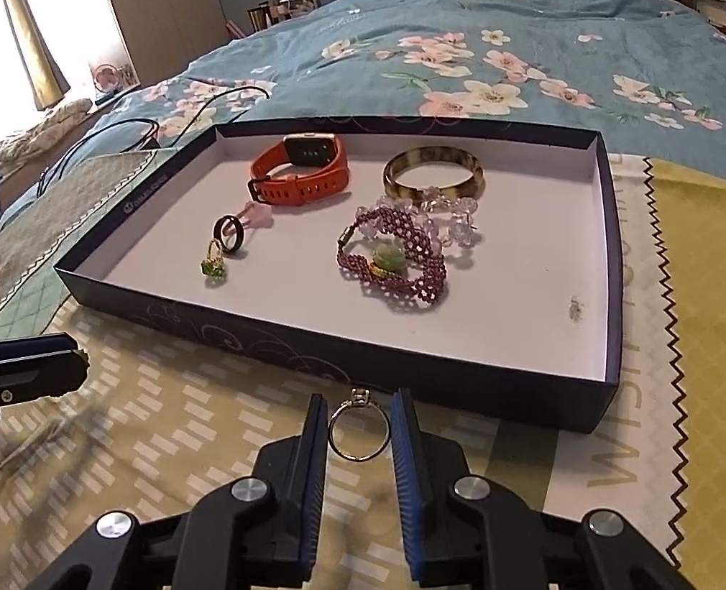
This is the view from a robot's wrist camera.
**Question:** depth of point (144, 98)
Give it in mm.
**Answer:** I'd estimate 959 mm.

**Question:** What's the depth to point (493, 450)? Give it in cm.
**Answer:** Depth: 14.3 cm.

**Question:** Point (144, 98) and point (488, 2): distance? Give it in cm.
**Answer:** Straight line: 98.2 cm.

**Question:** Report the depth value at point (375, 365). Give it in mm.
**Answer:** It's roughly 154 mm from the lens.

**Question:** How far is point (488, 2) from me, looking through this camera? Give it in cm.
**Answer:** About 102.5 cm from the camera.

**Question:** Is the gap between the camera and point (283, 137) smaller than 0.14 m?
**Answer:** No

